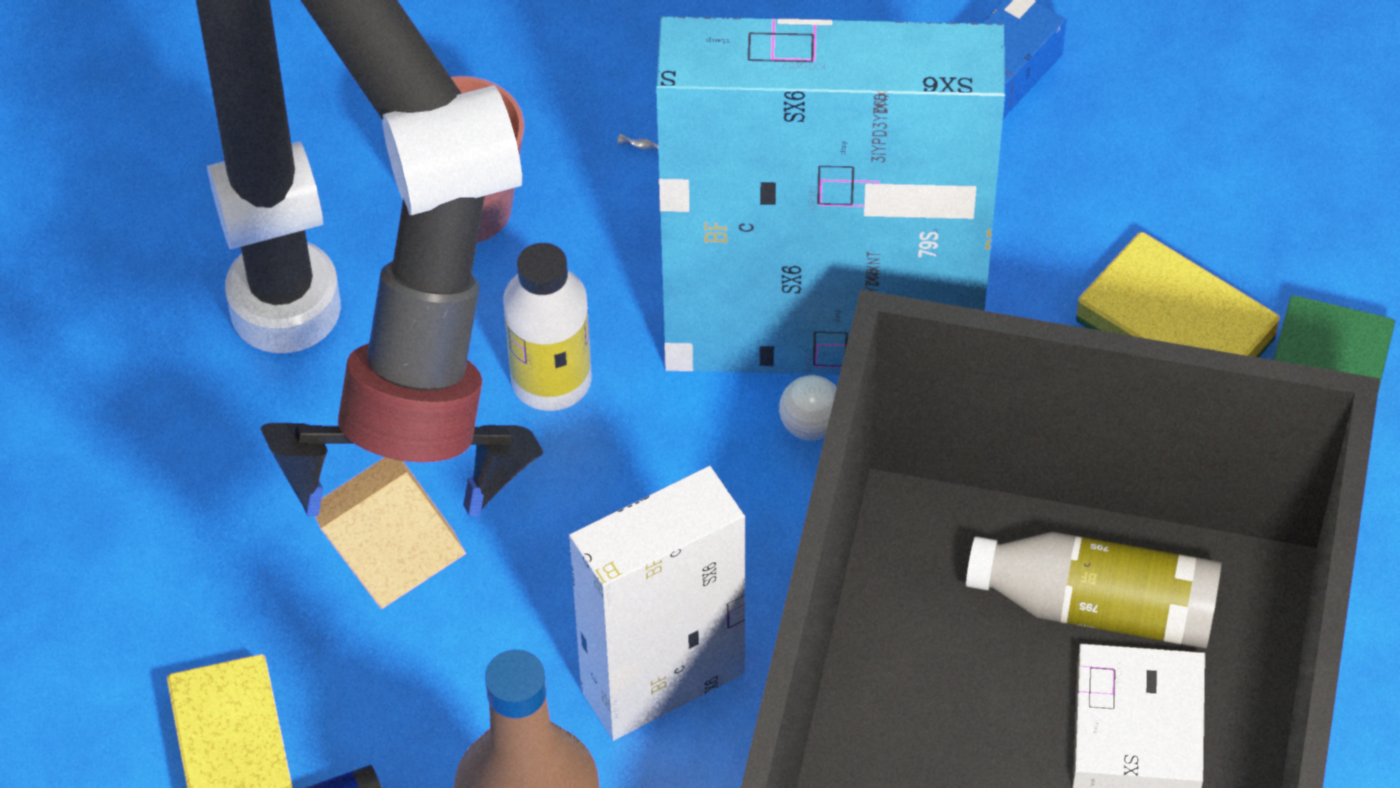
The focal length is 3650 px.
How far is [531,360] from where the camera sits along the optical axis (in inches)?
87.56

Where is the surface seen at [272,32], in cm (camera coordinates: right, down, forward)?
(-24.1, -20.4, 205.9)

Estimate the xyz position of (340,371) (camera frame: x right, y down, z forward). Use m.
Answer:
(-0.225, -0.014, 2.285)

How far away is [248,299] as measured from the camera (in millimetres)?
2274

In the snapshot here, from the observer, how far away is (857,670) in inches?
84.93

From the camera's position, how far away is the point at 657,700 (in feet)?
6.975

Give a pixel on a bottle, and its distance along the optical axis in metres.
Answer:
(547, 330), 2.196 metres

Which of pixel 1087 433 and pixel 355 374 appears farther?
pixel 1087 433

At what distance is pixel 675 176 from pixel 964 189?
6.60 inches

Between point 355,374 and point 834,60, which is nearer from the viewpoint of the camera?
point 355,374

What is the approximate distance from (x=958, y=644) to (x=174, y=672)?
0.465 m

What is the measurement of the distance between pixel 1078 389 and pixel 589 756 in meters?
0.396

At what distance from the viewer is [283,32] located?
2439mm

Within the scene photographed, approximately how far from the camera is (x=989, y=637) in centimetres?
216.9

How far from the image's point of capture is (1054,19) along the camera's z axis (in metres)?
2.388

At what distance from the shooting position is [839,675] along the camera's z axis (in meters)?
2.155

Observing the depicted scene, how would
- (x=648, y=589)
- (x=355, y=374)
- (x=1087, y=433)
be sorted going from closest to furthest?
(x=355, y=374) → (x=648, y=589) → (x=1087, y=433)

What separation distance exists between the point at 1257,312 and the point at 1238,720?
0.918ft
